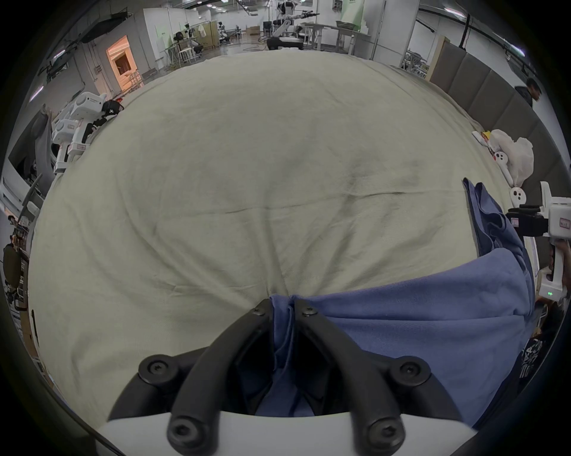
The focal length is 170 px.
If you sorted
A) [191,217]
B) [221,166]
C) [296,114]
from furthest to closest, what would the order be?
[296,114]
[221,166]
[191,217]

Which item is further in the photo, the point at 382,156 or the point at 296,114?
the point at 296,114

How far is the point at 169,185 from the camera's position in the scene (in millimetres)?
125

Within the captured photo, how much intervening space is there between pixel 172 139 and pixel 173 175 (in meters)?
0.070

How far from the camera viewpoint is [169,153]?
14.3 cm

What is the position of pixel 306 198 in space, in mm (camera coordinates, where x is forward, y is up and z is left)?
(122, 22, -15)

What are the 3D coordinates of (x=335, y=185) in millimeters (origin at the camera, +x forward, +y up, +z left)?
(127, 34, -39)

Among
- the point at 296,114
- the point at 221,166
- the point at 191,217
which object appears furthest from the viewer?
the point at 296,114

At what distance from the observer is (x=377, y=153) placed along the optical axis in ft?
0.476

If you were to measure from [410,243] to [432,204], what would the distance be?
2.26 inches

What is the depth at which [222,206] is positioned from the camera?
116 mm

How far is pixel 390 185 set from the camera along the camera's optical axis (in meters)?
0.131

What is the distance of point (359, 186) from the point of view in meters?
0.128

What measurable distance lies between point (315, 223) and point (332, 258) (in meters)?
0.027

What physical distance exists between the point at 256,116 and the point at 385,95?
28.2cm

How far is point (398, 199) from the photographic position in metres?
0.128

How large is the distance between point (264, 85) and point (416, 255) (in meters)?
0.319

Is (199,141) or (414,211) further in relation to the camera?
(199,141)

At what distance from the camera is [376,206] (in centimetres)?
12.5

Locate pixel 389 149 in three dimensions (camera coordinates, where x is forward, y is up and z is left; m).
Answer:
(0.151, 0.088, -0.115)

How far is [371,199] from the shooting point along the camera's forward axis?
0.126 metres

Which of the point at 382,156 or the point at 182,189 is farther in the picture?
the point at 382,156

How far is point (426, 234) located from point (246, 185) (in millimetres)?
164
